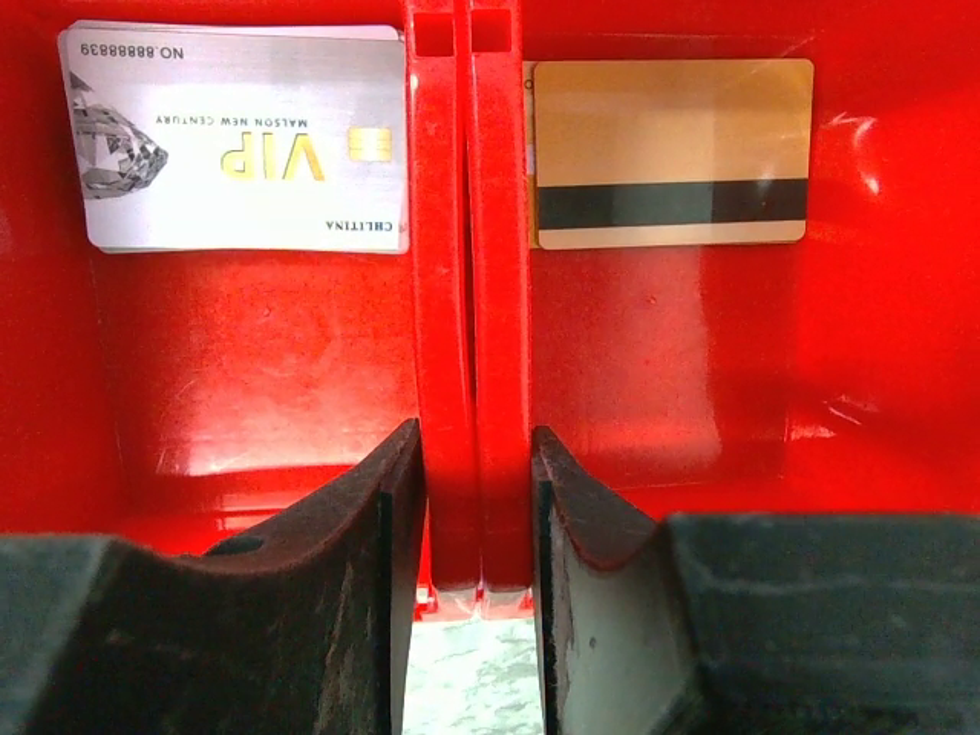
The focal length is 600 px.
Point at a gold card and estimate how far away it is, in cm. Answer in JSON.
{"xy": [659, 152], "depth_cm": 18.2}
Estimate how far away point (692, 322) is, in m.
0.195
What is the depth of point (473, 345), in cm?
11.8
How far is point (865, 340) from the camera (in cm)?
17.7
